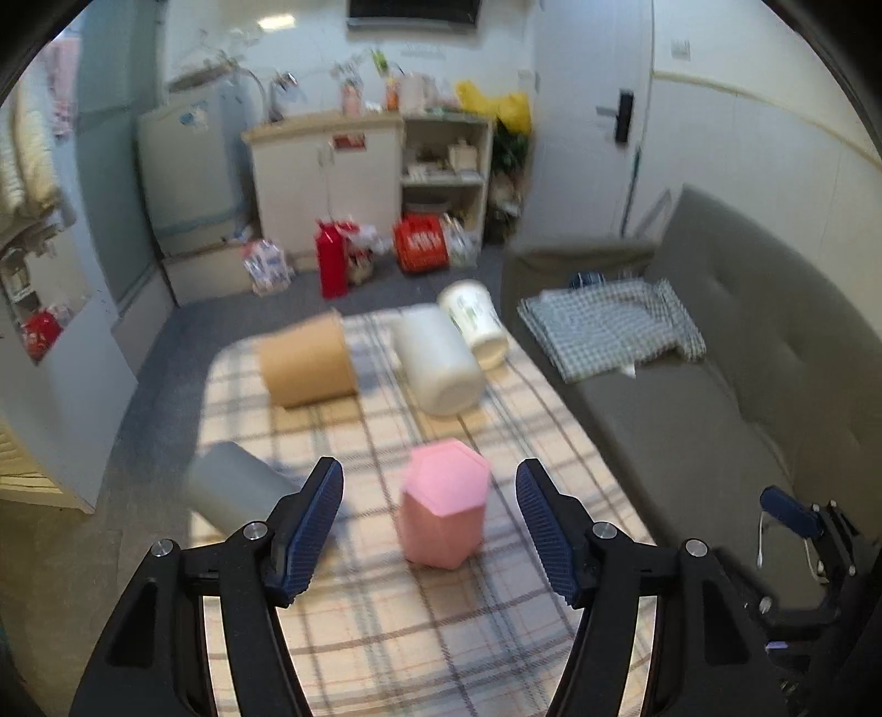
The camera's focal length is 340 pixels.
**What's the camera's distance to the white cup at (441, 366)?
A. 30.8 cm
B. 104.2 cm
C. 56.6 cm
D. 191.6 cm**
A.

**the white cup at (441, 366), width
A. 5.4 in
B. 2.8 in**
B.

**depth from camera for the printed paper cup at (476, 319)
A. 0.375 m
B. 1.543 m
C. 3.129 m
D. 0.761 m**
A.

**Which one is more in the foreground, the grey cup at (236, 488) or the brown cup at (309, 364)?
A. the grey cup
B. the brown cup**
A.

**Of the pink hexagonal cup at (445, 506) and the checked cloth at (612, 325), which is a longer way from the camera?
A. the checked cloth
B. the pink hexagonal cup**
A.

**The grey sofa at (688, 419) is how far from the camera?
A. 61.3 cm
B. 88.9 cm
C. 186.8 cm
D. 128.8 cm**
A.

